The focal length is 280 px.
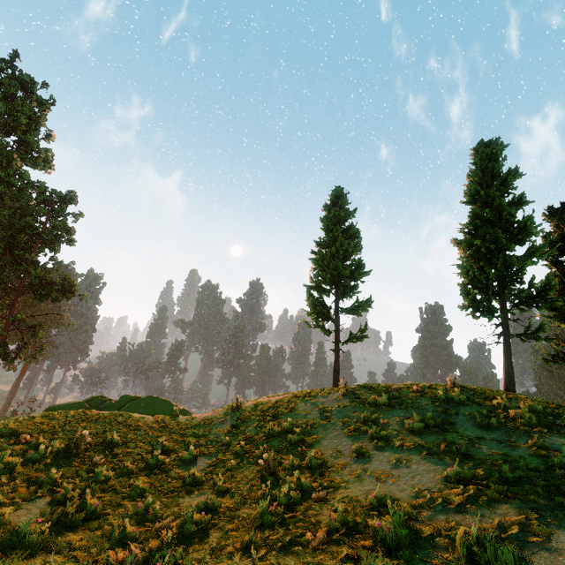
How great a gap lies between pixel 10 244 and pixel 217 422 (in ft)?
96.9

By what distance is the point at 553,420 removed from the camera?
956 cm

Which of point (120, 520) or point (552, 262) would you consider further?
point (552, 262)

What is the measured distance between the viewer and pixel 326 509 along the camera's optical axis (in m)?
6.14

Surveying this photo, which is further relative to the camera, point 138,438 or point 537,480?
point 138,438

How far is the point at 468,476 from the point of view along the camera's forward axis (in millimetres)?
6180

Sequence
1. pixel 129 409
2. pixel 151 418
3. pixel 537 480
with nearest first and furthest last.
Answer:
pixel 537 480
pixel 151 418
pixel 129 409

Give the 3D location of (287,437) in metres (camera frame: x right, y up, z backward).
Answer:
(0.20, -6.44, -11.74)

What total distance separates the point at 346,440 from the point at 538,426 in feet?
19.6

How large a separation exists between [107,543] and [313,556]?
359 centimetres

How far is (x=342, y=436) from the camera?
1056cm

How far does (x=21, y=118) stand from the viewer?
1206 inches

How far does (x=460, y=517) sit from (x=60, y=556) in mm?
6636

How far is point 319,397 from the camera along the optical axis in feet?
49.2

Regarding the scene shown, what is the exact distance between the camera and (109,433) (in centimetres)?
1102

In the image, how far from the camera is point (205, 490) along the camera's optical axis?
26.9ft

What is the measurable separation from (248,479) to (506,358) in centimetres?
1425

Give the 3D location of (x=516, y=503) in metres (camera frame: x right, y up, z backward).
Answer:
(4.20, -3.98, -5.08)

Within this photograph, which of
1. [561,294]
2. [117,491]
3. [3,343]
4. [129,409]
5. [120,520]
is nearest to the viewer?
[120,520]

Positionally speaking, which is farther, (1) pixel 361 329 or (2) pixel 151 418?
(1) pixel 361 329

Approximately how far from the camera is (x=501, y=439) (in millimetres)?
8234

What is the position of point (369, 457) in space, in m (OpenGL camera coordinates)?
(2.65, -5.34, -8.61)

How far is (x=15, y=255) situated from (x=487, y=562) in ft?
130
